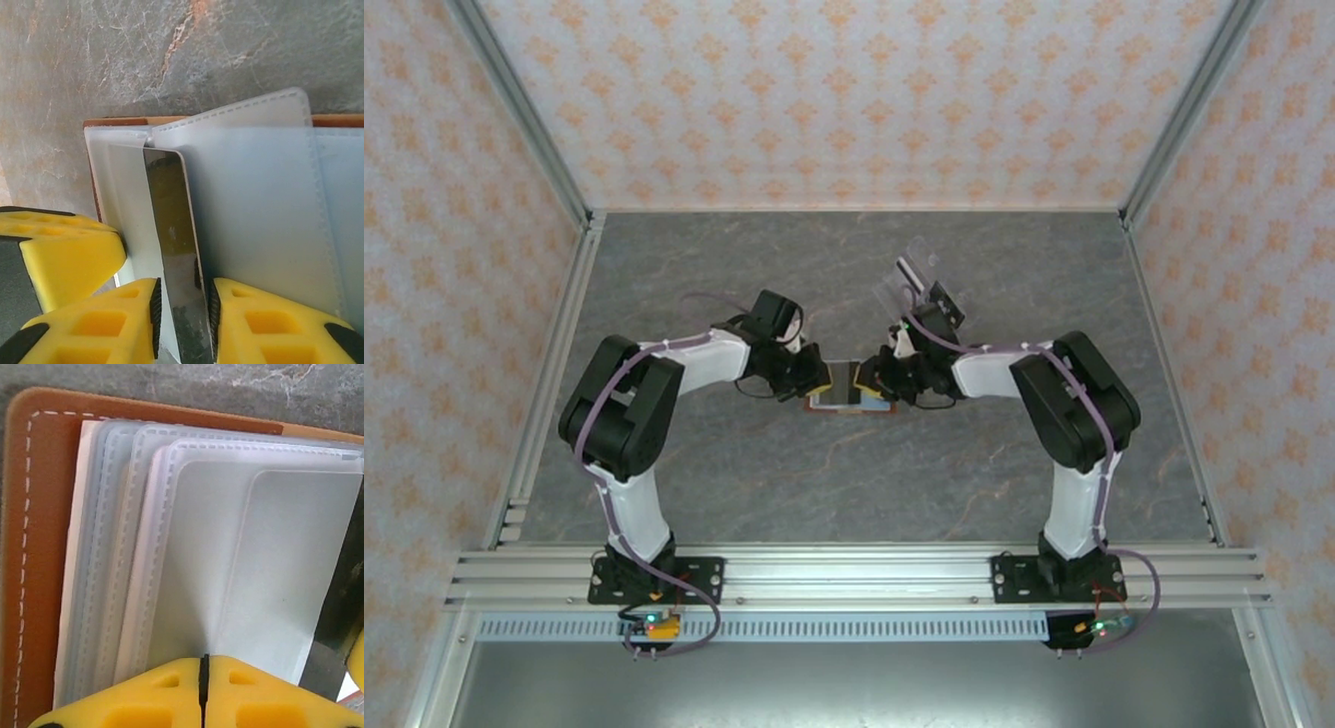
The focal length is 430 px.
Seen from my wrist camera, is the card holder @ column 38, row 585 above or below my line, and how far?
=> Up: 1.2in.
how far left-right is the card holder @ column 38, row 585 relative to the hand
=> Left: 1.1in.
